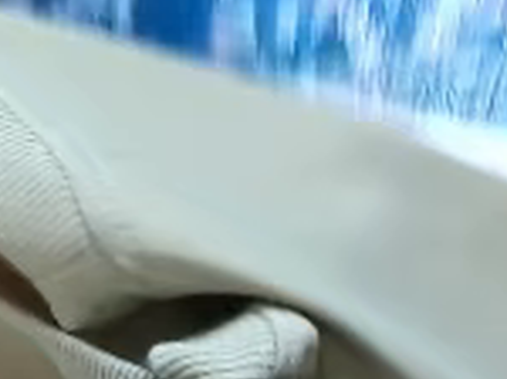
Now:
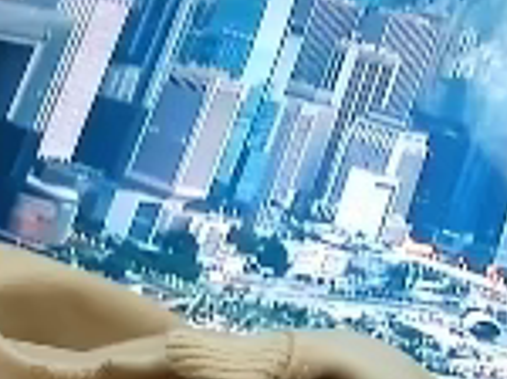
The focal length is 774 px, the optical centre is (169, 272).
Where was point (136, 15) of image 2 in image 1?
out of view
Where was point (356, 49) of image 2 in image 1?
out of view
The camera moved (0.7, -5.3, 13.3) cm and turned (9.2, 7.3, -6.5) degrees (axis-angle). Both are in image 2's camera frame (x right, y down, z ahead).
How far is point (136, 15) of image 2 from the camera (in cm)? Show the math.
Same point in image 1: out of view, so can't triangulate
Estimated depth ≈ 38.5 cm
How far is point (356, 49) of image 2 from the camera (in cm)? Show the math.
Same point in image 1: out of view, so can't triangulate
Estimated depth ≈ 37.9 cm
